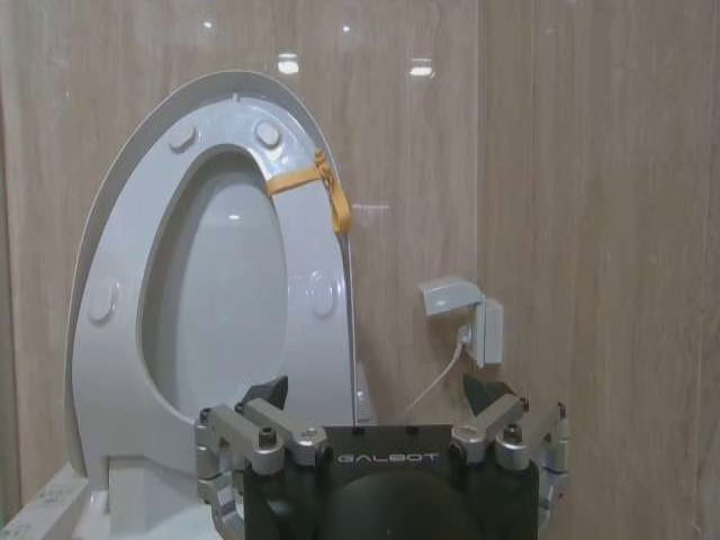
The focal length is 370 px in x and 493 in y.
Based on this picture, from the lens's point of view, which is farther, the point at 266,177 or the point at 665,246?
the point at 266,177

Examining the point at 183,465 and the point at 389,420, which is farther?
the point at 389,420

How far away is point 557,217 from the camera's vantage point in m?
0.51

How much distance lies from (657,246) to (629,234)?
37 mm

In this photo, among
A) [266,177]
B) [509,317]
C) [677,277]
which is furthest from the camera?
[509,317]

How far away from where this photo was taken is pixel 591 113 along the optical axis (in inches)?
17.12

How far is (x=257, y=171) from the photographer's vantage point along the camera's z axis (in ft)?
1.83

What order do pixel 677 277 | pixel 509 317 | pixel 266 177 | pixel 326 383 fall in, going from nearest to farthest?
pixel 677 277 < pixel 326 383 < pixel 266 177 < pixel 509 317

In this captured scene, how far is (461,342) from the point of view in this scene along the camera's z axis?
74.3cm

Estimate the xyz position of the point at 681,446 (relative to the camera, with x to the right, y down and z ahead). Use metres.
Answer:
(0.276, 0.111, 0.313)

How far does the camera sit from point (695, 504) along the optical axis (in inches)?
11.81

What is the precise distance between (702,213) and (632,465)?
0.645 ft

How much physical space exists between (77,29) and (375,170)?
2.271 feet

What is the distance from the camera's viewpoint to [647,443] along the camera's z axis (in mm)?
349

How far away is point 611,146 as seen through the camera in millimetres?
402

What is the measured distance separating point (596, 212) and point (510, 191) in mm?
243

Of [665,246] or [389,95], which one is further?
[389,95]

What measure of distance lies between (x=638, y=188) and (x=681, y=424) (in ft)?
0.56

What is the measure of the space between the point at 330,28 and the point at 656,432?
0.79 metres

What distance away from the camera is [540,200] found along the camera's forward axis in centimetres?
55.6

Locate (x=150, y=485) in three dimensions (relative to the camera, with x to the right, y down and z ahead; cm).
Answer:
(-27.1, 19.8, 45.3)

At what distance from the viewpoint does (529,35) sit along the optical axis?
23.33 inches

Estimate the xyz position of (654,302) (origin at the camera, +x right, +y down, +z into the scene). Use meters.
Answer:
(0.276, 0.018, 0.342)
